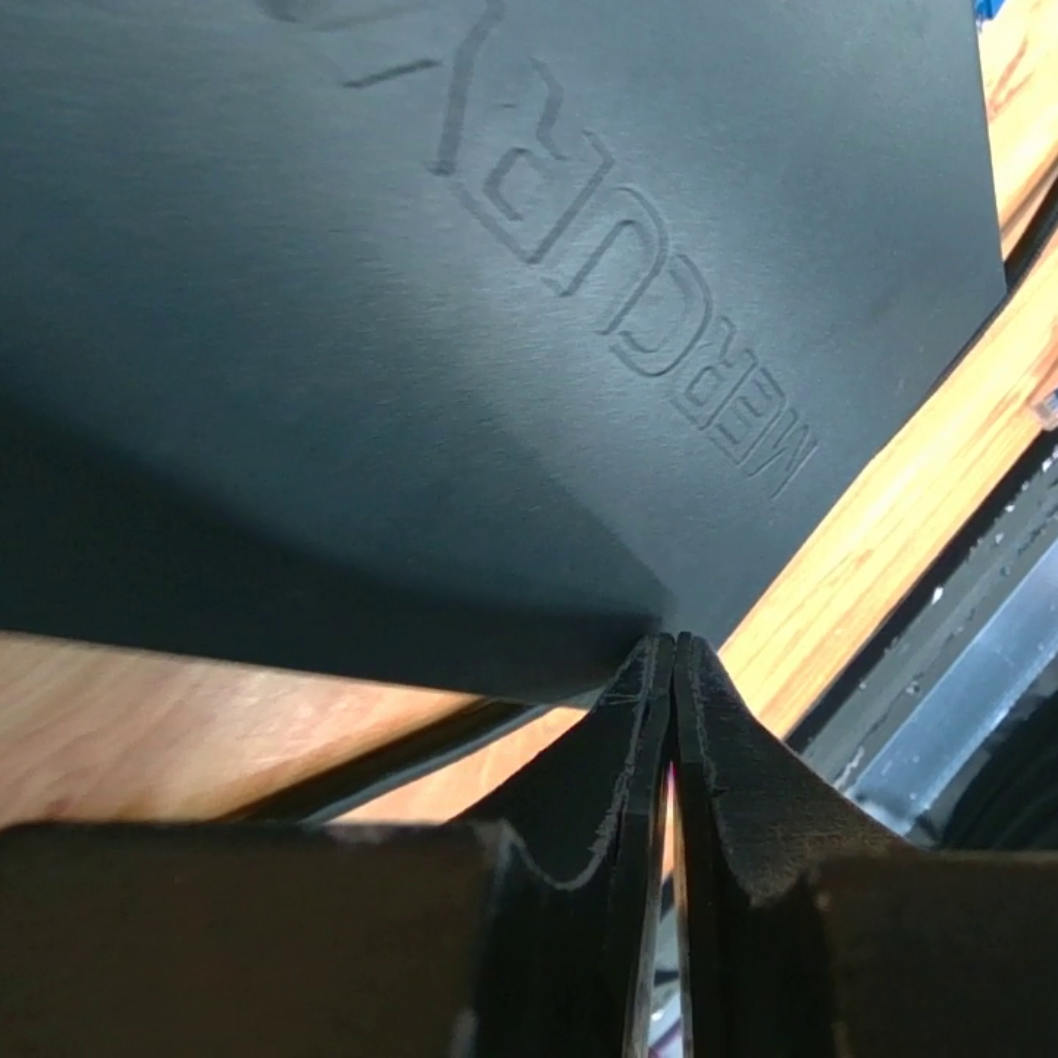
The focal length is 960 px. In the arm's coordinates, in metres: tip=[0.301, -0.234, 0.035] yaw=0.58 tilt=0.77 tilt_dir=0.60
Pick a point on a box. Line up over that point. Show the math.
Box: pixel (272, 287)
Spot straight below the gripper: (652, 647)
Offset right in the picture ≈ -0.038 m
Offset up in the picture ≈ 0.087 m
Picture right, in the arm's axes = (cos(yaw), sin(yaw)) = (cos(0.58), sin(0.58)) = (0.836, 0.548)
Picture up, in the arm's axes = (-sin(yaw), cos(yaw)) = (-0.548, 0.836)
Move = offset right × picture right + offset up × picture up = -0.038 × (0.836, 0.548) + 0.087 × (-0.548, 0.836) = (-0.079, 0.052) m
Target = tip + move = (0.301, -0.234) + (-0.079, 0.052) = (0.222, -0.182) m
Length of the move = √((-0.079)² + 0.052²) = 0.095 m
Lined up to begin with (within 0.02 m)? 0.095 ≥ 0.02, so no
